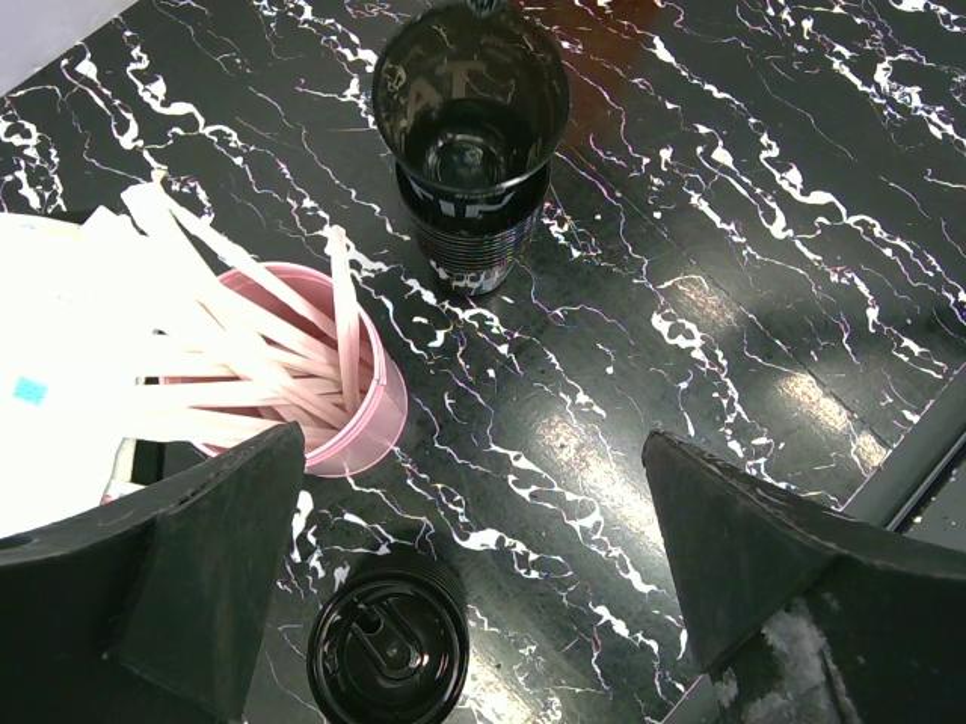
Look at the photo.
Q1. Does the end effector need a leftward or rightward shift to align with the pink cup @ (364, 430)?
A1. Left

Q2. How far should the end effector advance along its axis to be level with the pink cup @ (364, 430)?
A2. 9.9 cm

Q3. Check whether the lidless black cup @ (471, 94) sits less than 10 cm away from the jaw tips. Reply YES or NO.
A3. NO

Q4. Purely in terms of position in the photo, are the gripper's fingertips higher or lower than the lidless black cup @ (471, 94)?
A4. Lower

